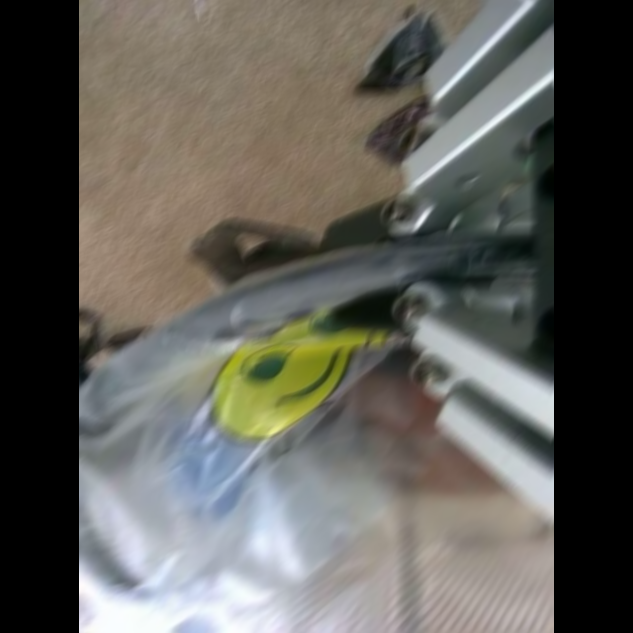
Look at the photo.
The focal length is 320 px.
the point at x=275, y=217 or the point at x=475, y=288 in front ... the point at x=475, y=288
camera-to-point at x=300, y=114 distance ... 11.4 inches
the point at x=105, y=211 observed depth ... 13.2 inches
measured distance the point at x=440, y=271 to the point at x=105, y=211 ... 12.9 inches
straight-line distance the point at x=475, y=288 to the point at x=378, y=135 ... 10.1 inches
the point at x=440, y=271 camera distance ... 3.6 inches
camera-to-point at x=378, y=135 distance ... 11.5 inches
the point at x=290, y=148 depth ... 11.9 inches
